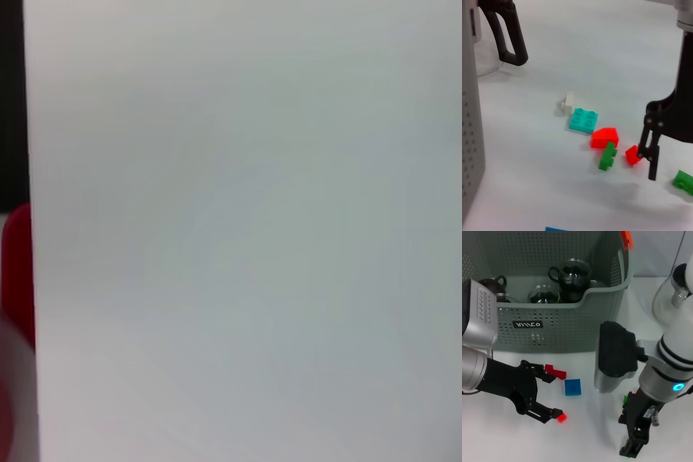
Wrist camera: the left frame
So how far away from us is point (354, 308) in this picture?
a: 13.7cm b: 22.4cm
b: 22.4cm

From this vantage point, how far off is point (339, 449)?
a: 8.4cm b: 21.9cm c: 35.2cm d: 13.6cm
b: 21.9cm

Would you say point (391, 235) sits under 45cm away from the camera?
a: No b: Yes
b: Yes

